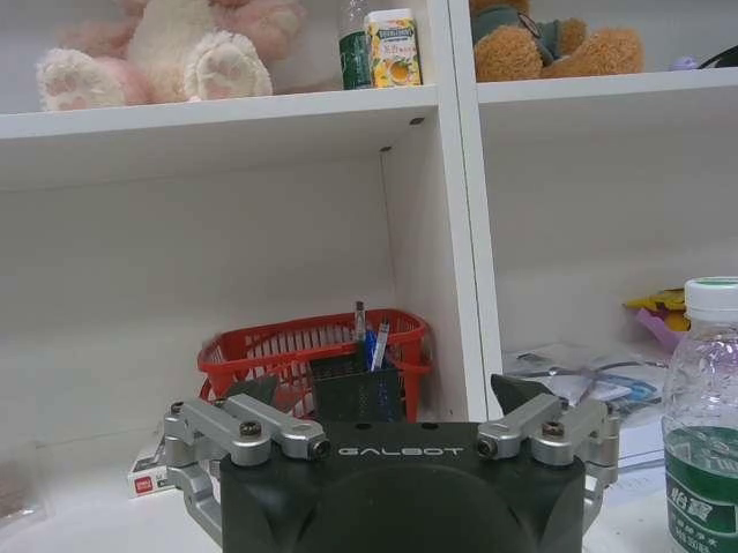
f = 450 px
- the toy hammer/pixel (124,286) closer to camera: no toy hammer visible
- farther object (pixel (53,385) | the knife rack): not in frame
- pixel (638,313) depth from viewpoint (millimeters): 696
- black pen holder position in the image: (358,393)
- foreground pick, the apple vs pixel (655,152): no apple in this image
